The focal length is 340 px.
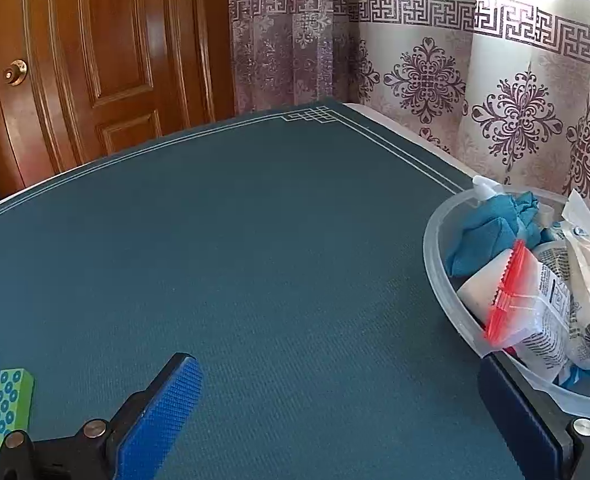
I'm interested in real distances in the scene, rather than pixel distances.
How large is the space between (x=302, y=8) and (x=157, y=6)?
0.522 metres

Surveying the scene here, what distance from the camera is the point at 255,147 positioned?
0.421 m

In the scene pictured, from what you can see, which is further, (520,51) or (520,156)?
(520,156)

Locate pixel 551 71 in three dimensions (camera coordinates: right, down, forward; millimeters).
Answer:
(296, -211, 284)

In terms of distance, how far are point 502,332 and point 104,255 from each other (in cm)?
30.9

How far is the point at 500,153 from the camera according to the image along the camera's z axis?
34.0cm

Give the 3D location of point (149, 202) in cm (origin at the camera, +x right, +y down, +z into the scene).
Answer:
(-15.6, -4.0, 33.6)

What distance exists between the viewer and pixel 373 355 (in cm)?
18.7

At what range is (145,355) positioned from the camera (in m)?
0.196

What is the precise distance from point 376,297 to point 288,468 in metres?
0.126

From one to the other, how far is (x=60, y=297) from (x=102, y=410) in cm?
12.4

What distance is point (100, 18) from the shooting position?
0.657 metres

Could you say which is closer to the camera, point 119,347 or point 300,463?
point 300,463

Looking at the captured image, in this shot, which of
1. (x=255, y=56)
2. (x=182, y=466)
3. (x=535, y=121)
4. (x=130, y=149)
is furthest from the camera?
(x=255, y=56)

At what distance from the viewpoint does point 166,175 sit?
38.0 cm

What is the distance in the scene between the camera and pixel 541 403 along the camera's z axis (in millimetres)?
63

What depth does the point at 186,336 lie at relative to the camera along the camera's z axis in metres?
0.207

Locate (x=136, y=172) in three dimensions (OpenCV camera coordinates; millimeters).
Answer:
(-204, -86, 395)

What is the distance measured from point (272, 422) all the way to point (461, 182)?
12.04 inches

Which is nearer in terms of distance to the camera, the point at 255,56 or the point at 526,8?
the point at 526,8

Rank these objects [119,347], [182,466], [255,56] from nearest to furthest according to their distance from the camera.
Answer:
[182,466] < [119,347] < [255,56]

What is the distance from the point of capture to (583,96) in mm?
261

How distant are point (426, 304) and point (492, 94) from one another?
0.853 feet
